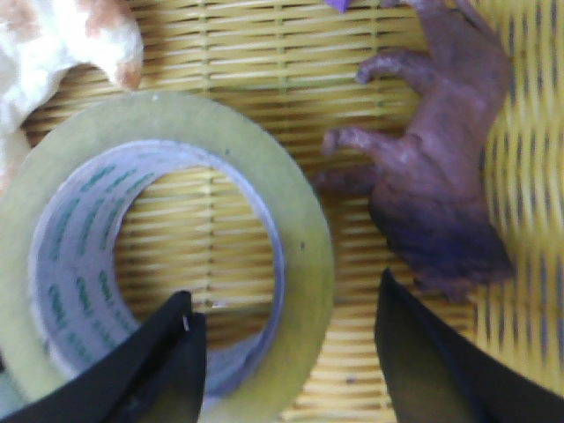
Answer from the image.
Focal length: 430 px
Does 4 centimetres of forward motion undershoot the yellow basket @ (278, 61), in terms of where the gripper's fingertips end up?
Yes.
Which side of the frame must the tape @ (63, 207) be shifted toward so it is in line with the gripper?
Right.
In the photo, does the yellow basket @ (278, 61) lie right or left of the tape @ (63, 207)?
Right.
Which way, up or down in the image, would the yellow basket @ (278, 61) have to slide to end up at the tape @ (63, 207)?
Down.
